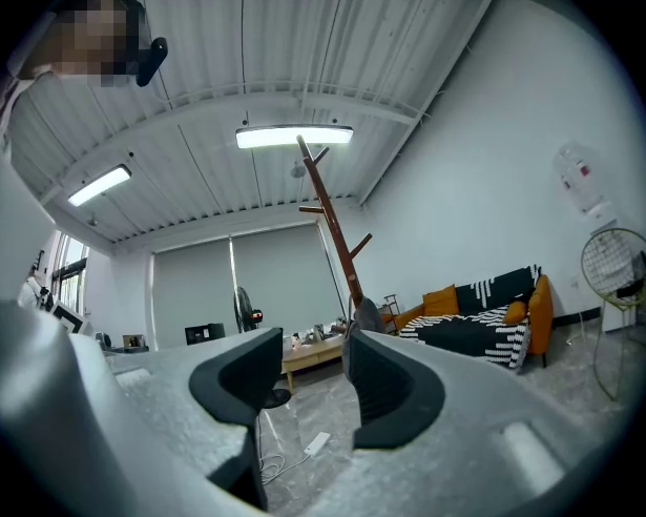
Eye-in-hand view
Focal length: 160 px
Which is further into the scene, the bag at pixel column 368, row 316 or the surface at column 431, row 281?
the surface at column 431, row 281

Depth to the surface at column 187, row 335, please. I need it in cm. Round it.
around 145 cm

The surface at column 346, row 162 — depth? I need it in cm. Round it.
around 220 cm

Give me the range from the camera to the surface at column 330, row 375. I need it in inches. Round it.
around 74 in

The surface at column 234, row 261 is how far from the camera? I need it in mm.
around 2554 mm

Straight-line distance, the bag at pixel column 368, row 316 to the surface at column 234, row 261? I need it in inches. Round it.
around 109 in

